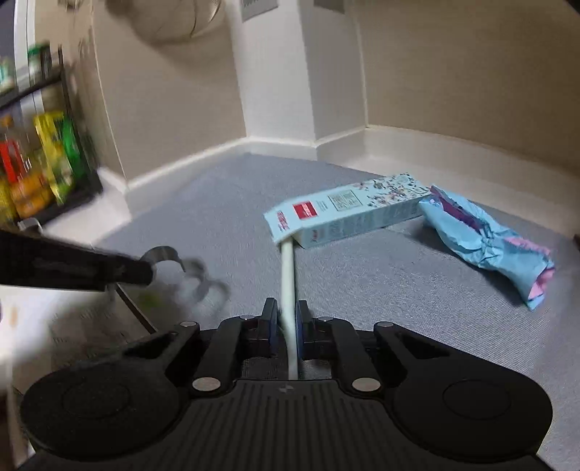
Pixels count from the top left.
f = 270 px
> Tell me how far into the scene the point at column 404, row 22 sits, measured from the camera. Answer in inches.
Its depth is about 11.3 inches.
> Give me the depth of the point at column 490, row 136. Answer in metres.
It's 0.294 metres away.
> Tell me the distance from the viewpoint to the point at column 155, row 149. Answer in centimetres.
Close to 34.1 centimetres.
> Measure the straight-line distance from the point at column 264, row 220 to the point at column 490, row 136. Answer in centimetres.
About 34.5 centimetres, straight-line.
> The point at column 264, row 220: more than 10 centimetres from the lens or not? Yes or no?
Yes
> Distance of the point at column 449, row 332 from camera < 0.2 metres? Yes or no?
Yes
